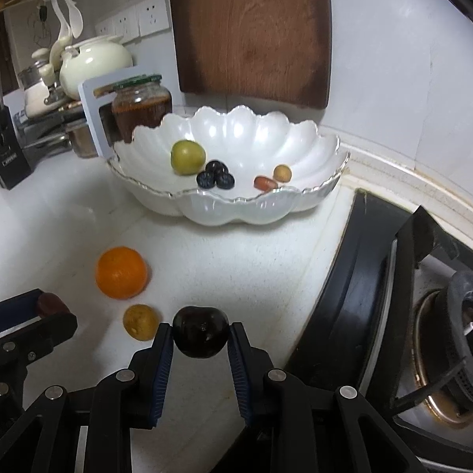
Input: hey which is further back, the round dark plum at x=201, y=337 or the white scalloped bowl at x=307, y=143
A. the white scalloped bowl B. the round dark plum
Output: A
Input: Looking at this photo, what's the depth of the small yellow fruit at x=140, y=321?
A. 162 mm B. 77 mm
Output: A
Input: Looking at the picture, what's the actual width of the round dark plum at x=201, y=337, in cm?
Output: 2.8 cm.
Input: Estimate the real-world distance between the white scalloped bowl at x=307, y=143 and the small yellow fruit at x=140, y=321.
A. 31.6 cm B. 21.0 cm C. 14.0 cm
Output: A
